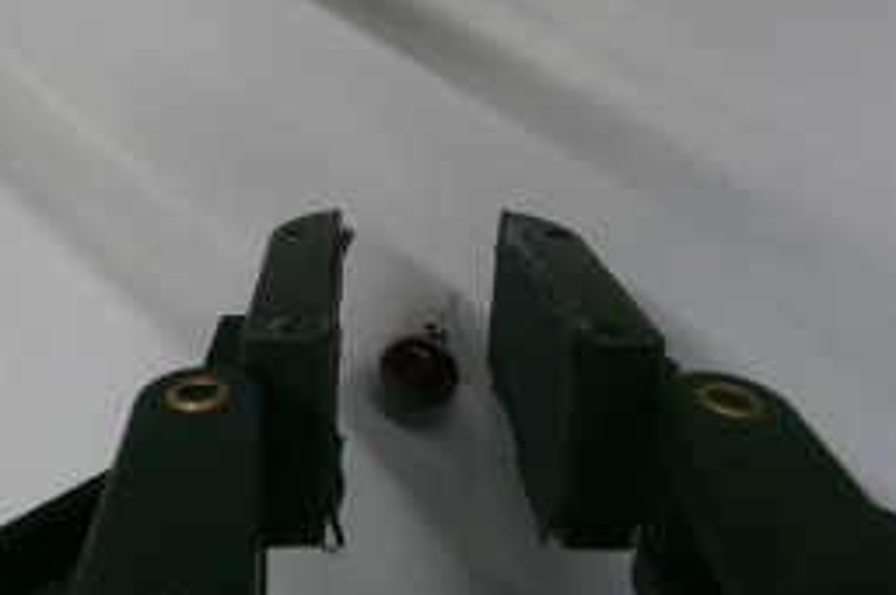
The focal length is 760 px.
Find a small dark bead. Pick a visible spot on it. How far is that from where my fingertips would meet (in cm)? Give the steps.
Where the fingertips would meet: pixel (402, 261), depth ≈ 11.2 cm
Small dark bead: pixel (418, 365), depth ≈ 11.1 cm
Forward = object depth − fingertip depth = 11.1 − 11.2 = -0.1 cm
Right of the fingertips ≈ 0.2 cm
Down from the fingertips ≈ 1.5 cm
Total distance = √(forward² + right² + down²) = √((-0.1)² + 0.2² + 1.5²) = 1.5 cm
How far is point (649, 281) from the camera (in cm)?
11.8
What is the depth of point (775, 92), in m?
0.131
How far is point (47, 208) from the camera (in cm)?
13.4
